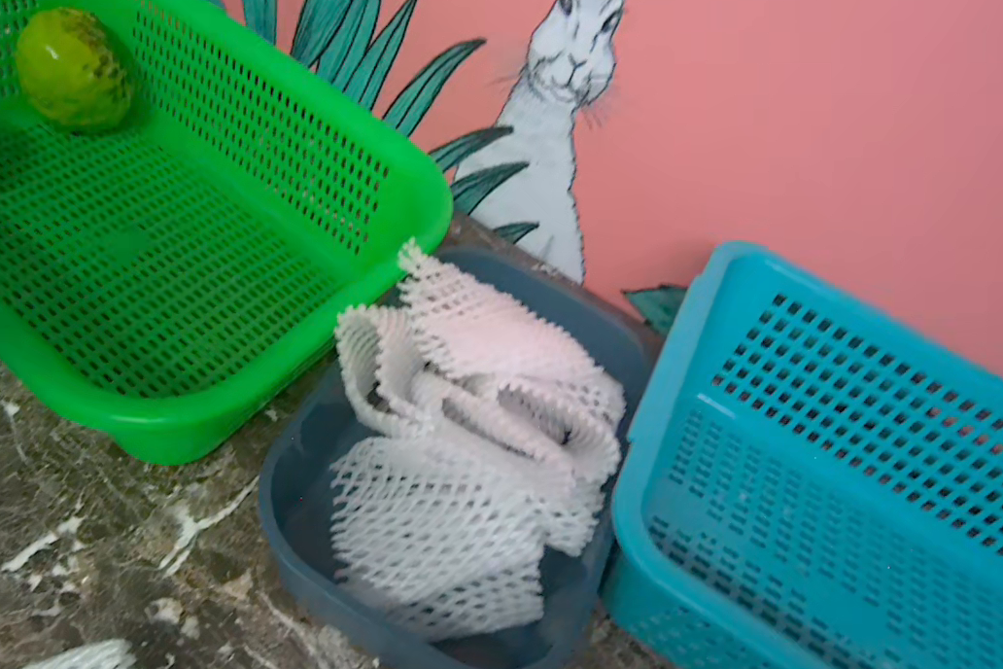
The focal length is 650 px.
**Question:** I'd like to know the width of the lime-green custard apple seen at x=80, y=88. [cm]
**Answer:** 6.7 centimeters.

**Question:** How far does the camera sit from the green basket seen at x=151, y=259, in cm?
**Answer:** 43.8 centimeters.

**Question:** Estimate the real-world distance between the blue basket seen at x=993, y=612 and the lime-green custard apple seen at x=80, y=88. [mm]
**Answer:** 703 millimeters.

